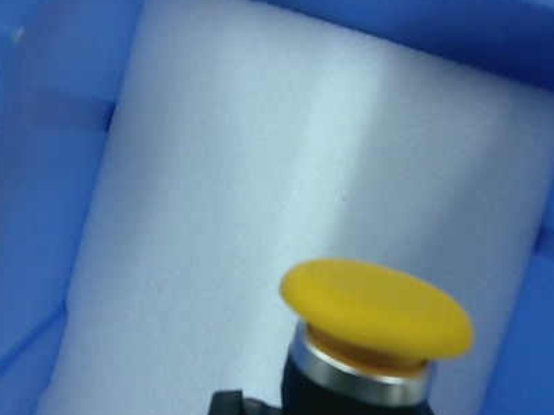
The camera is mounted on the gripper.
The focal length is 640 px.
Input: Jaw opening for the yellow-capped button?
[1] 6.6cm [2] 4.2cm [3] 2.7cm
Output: 2
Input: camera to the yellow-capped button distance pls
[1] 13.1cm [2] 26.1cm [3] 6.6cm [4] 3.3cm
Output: 1
